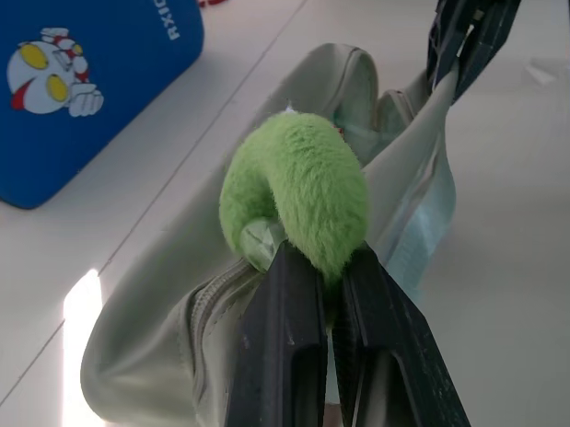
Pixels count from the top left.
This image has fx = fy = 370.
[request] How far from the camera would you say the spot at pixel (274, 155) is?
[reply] Around 8.0cm
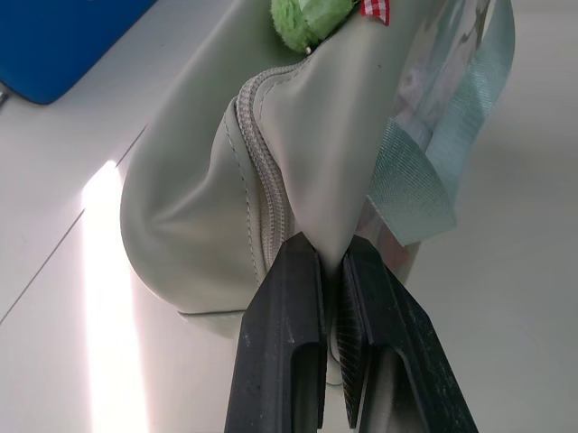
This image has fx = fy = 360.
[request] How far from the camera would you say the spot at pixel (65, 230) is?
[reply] Around 28.5cm
